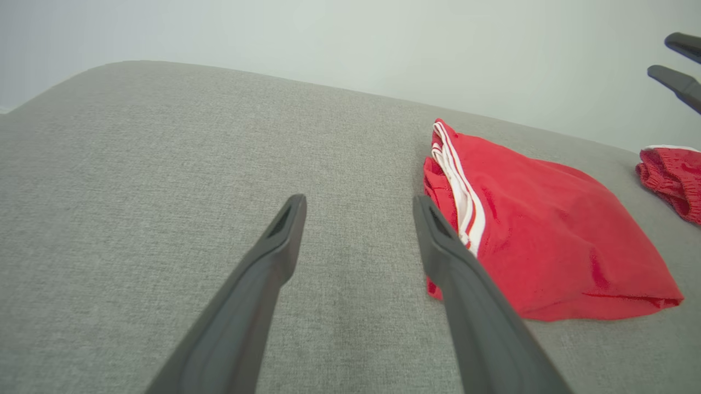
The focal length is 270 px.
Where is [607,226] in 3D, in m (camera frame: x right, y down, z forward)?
(0.202, 0.030, 0.203)

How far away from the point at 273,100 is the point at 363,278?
0.727ft

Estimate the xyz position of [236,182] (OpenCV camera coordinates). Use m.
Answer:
(-0.083, -0.004, 0.198)

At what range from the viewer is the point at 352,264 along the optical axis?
0.173m

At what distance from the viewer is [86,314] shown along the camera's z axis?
4.85 inches

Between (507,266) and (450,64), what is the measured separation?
46.0 centimetres

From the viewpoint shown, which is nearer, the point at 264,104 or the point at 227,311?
the point at 227,311

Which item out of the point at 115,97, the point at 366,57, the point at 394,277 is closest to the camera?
the point at 394,277

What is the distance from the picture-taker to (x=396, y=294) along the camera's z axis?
166 millimetres

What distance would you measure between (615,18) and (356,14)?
0.476 metres

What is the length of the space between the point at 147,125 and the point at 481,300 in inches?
10.66

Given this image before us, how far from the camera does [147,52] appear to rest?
0.457 m

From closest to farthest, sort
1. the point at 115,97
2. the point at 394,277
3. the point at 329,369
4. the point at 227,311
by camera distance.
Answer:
1. the point at 227,311
2. the point at 329,369
3. the point at 394,277
4. the point at 115,97

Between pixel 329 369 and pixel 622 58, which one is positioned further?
pixel 622 58

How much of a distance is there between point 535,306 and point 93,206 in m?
0.285

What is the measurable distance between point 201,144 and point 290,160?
0.074 metres

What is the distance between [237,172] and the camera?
0.672ft

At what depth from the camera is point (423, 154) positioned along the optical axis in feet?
0.917

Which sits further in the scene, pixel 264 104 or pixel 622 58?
pixel 622 58

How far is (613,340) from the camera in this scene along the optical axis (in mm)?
176

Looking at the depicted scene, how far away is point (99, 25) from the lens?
420 millimetres

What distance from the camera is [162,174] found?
0.189m

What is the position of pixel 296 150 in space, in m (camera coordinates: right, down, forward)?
(-0.047, -0.034, 0.239)
